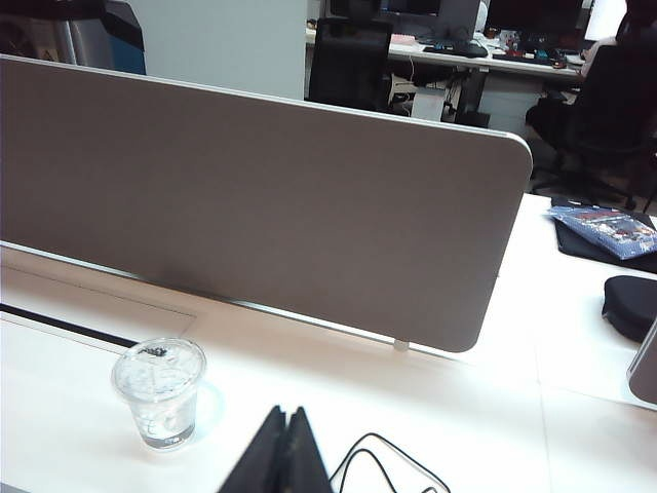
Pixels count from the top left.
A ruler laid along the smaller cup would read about 12.3cm.
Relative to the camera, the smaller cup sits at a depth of 48.4cm.
